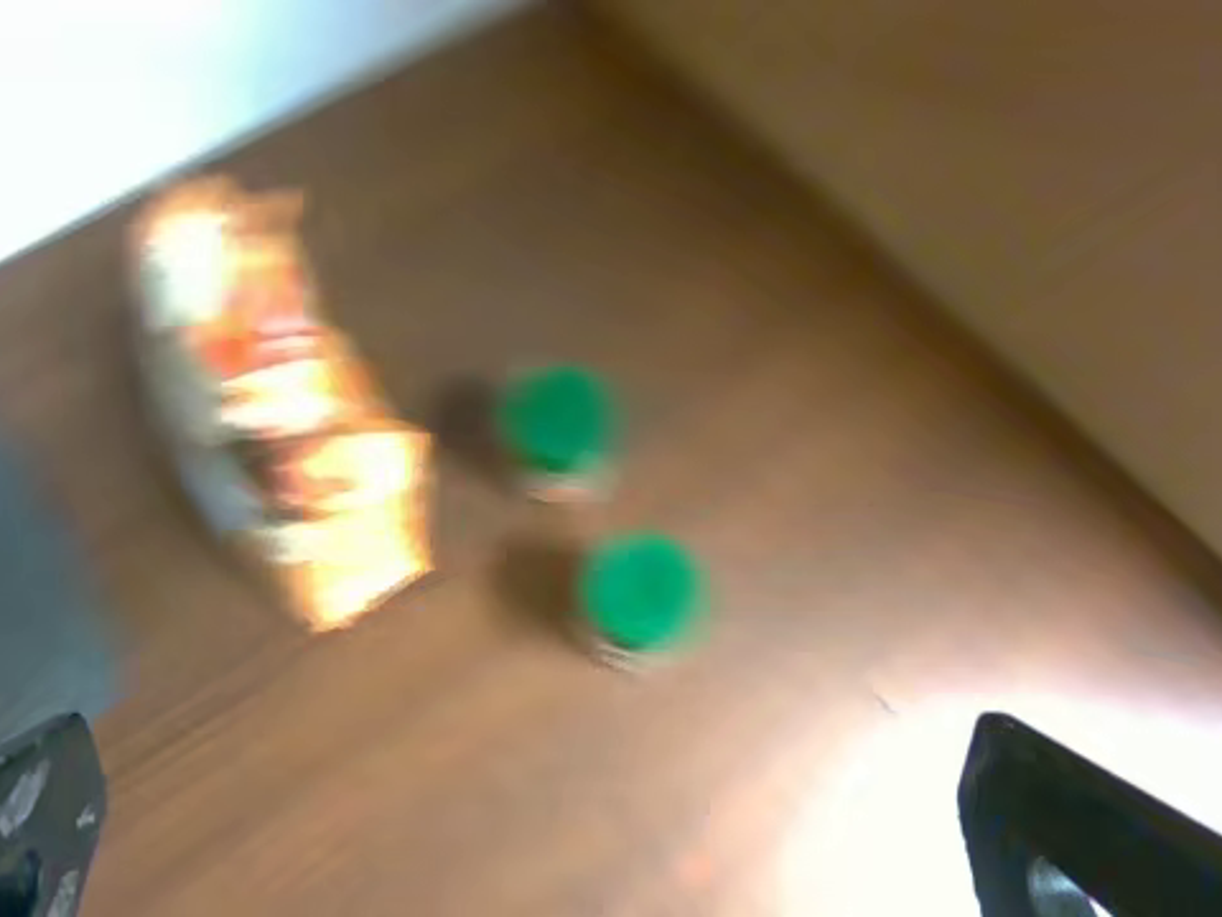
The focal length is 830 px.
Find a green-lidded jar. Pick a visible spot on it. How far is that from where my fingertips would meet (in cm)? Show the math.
Where the fingertips would meet: pixel (538, 759), depth: about 9.5 cm
Green-lidded jar: pixel (640, 589), depth: about 45.8 cm
Forward = object depth - fingertip depth = 45.8 - 9.5 = 36.3 cm
Right of the fingertips: about 5.6 cm
Down from the fingertips: about 3.9 cm
Distance = sqrt(forward^2 + right^2 + down^2) = sqrt(36.3^2 + 5.6^2 + 3.9^2) = 36.9 cm
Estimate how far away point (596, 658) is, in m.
0.525
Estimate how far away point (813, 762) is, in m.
0.501
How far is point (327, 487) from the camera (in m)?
0.409
